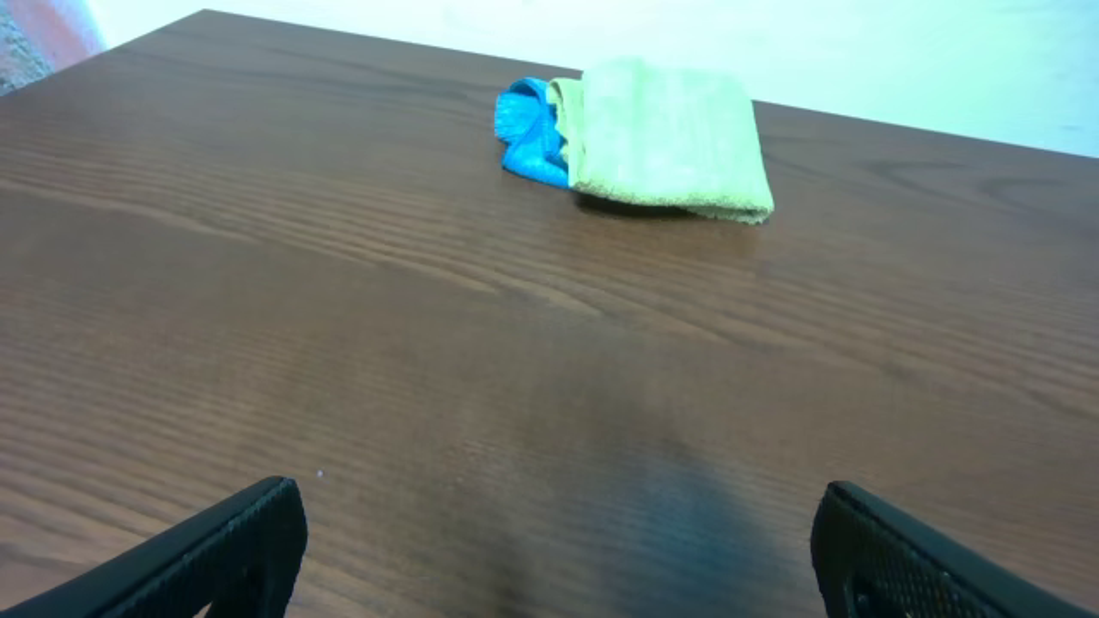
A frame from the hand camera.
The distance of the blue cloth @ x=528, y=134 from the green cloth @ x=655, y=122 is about 98 millimeters.
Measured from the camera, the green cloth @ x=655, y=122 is 389 millimeters away.
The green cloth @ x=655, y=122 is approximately 145 millimeters in width.
